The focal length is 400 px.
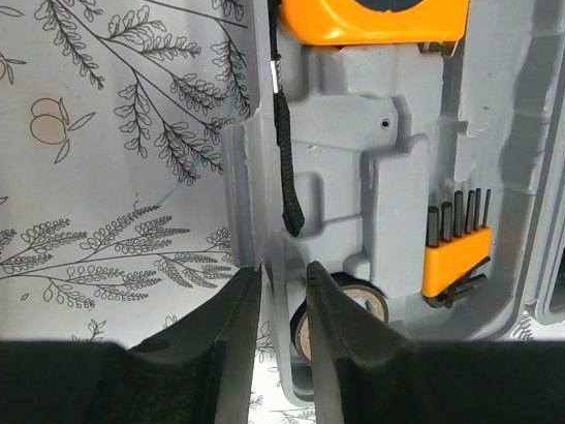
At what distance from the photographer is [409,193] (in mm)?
146

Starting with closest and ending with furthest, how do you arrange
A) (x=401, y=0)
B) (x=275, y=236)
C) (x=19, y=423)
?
(x=19, y=423) → (x=401, y=0) → (x=275, y=236)

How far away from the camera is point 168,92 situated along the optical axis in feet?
0.418

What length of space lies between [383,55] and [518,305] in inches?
5.41

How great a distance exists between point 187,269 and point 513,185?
142 mm

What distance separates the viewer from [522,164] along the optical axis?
167 millimetres

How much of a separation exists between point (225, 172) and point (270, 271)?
37 millimetres

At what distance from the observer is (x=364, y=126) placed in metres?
0.136

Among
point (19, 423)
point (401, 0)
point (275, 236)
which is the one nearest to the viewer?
point (19, 423)

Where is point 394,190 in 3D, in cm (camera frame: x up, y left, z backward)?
(0.8, -4.0, -14.3)

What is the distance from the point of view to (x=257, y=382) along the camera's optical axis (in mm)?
180

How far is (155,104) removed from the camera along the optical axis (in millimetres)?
127

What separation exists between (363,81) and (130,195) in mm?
83

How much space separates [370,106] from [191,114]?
0.059m

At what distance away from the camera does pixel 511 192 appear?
0.568ft

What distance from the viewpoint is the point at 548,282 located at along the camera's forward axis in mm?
184

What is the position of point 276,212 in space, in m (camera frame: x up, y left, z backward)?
(0.000, 0.002, -0.129)

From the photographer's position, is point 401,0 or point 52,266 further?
point 52,266

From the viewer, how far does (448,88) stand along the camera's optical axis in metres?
0.141

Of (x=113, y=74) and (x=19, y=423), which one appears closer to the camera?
(x=19, y=423)

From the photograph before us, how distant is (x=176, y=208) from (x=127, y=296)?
0.038 m

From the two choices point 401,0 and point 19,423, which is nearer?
point 19,423

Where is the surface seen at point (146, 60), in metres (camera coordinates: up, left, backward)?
(0.046, 0.041, -0.122)
